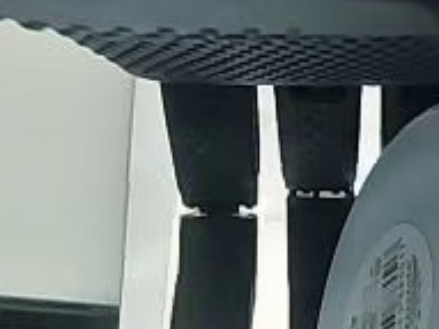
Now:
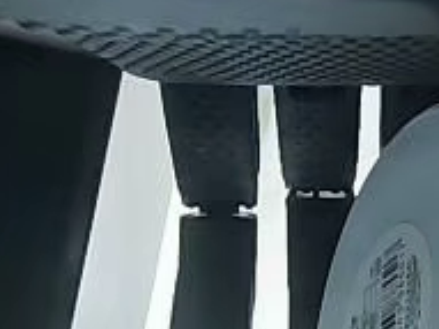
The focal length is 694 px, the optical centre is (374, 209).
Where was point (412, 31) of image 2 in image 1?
on the gripper
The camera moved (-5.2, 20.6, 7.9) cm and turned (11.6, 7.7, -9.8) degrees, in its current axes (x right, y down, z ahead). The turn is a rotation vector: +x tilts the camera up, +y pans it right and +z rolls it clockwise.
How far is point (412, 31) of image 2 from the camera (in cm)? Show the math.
Same point in image 1: it moves with the camera, so can't triangulate
Depth by eye: about 6.5 cm
